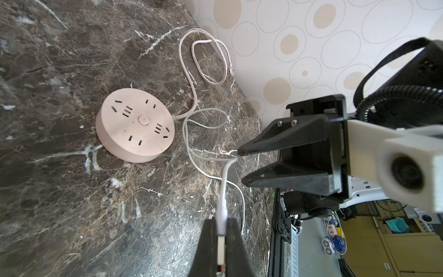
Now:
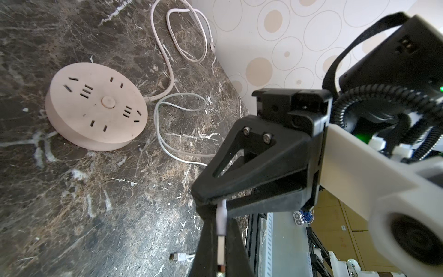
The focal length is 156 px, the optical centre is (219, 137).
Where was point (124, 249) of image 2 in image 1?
[150, 257]
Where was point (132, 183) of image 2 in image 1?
[159, 194]
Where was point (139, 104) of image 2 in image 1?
[167, 122]
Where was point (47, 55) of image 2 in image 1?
[100, 84]
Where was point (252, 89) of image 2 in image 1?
[271, 107]
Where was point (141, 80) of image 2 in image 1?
[169, 102]
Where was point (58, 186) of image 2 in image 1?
[100, 192]
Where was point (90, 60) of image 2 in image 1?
[130, 86]
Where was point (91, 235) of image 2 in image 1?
[123, 239]
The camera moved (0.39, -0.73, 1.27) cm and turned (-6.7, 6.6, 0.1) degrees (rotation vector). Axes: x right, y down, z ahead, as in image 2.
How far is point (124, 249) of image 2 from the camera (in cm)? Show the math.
In image 1: (150, 257)
Lens distortion: small, but non-square pixels can throw off triangulation
Estimated depth: about 18.2 cm
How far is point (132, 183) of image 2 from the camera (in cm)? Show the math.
In image 1: (159, 194)
Lens distortion: small
With the camera's turn undone = (159, 194) rotated by (6.7, -6.6, -0.1) degrees = (140, 177)
Parallax in x = 140 - 132 = 8 px, too small to triangulate
Estimated depth: about 21.2 cm
